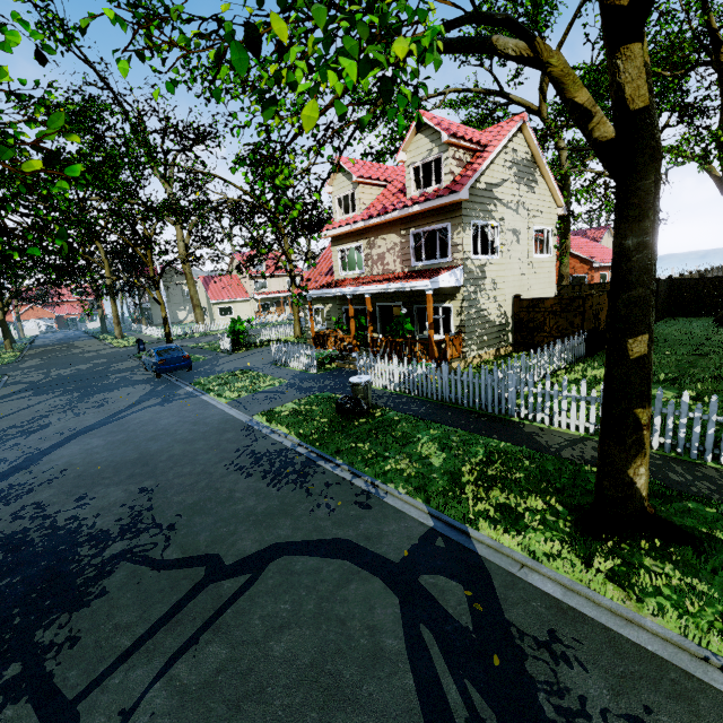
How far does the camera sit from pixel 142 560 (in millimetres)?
5258

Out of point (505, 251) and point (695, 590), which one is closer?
point (695, 590)

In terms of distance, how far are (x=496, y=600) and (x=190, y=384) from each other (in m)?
15.2

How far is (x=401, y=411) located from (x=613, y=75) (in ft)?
25.6

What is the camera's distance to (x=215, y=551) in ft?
17.5

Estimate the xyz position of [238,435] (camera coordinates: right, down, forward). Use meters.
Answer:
(-3.31, 2.00, 9.77)

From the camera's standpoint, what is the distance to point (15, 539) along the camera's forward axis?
604cm

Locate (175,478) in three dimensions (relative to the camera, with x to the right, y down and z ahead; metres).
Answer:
(-3.94, 2.48, 7.66)

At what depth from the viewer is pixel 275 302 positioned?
51.3 m

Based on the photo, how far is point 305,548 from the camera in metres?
5.24

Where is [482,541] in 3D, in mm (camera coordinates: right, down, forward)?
(1707, 2533, 5082)

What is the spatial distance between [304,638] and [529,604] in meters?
2.51

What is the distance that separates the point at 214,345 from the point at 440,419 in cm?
2303

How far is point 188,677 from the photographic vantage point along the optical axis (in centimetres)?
357

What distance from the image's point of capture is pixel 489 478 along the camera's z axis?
652cm

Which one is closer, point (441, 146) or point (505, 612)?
point (505, 612)

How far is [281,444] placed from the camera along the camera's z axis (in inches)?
354

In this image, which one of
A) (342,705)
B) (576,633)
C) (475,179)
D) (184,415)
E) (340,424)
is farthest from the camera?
(475,179)

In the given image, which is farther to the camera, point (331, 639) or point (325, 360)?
point (325, 360)

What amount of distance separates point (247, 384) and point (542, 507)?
1201 centimetres

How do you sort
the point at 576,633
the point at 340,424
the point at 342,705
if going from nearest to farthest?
the point at 342,705, the point at 576,633, the point at 340,424

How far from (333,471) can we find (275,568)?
2.67 meters

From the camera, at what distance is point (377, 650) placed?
3.69 meters
